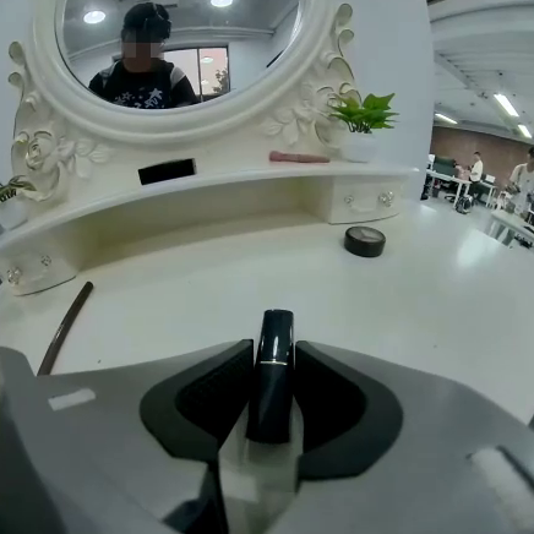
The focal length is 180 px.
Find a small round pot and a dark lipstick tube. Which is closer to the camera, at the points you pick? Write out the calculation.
Small round pot: at (365, 239), depth ≈ 20.1 cm
Dark lipstick tube: at (274, 396), depth ≈ 8.8 cm
Comparison: 8.8 < 20.1
Closer: dark lipstick tube
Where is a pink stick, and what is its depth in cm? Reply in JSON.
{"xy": [299, 157], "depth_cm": 23.8}
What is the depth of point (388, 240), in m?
0.231
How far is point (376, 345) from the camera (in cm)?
11.2
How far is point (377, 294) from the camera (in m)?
0.152
